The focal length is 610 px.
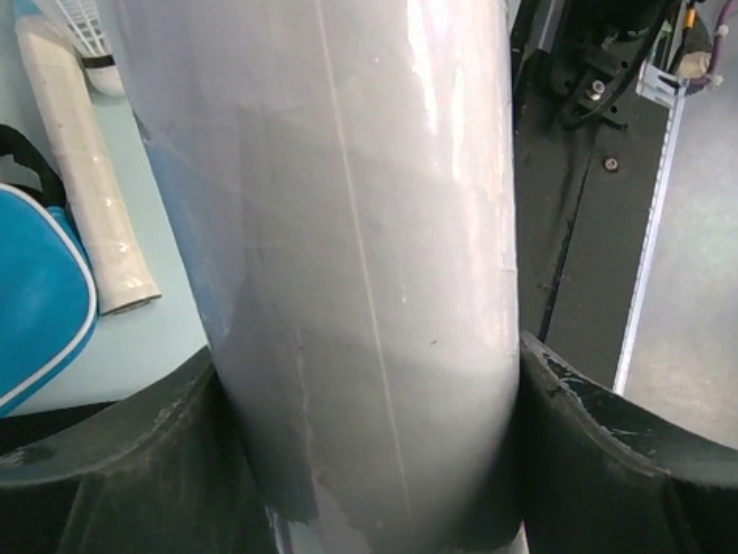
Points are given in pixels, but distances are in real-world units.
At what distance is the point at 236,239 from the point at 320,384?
2.6cm

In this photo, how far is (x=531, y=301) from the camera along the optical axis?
39.9 centimetres

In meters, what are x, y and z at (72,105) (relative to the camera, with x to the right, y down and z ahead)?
(-0.154, -0.089, 0.319)

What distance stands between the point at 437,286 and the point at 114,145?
0.989 ft

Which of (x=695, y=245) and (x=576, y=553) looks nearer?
(x=576, y=553)

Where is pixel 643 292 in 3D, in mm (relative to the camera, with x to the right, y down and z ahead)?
(195, 11, 424)

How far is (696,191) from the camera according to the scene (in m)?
0.454

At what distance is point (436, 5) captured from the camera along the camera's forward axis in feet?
0.250

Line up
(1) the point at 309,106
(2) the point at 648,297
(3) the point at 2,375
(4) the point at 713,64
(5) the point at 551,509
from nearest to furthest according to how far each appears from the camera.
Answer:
(1) the point at 309,106, (5) the point at 551,509, (3) the point at 2,375, (2) the point at 648,297, (4) the point at 713,64

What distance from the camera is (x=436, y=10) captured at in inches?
3.01

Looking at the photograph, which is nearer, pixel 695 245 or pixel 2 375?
pixel 2 375

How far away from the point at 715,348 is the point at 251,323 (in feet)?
1.431

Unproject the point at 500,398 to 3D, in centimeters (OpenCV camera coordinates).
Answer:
(2.3, 2.2, 10.8)

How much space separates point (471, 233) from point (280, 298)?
1.18 inches

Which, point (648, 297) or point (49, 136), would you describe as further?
point (648, 297)

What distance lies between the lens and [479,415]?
0.344 ft

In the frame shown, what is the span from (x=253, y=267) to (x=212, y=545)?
5.4cm

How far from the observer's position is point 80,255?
12.14 inches

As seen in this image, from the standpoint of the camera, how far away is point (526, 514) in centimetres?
12.8

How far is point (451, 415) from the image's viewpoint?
0.331 ft

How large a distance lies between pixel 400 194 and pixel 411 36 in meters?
0.020

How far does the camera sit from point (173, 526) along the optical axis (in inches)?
3.58

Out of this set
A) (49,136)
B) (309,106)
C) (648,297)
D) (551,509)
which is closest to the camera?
(309,106)
